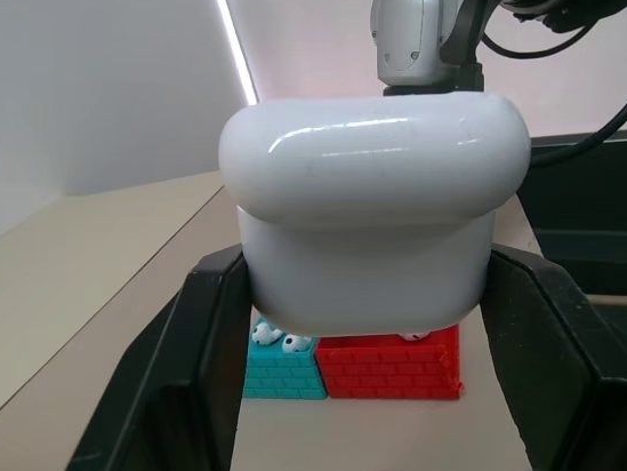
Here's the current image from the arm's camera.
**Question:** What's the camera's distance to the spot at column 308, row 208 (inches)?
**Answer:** Roughly 2.8 in

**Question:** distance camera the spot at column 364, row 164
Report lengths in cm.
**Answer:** Roughly 6.9 cm

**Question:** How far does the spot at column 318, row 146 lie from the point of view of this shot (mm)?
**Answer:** Roughly 70 mm

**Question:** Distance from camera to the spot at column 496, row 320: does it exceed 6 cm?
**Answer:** Yep

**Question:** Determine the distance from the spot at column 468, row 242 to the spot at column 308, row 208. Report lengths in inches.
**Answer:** Roughly 1.3 in

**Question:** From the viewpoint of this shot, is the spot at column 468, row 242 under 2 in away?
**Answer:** Nope

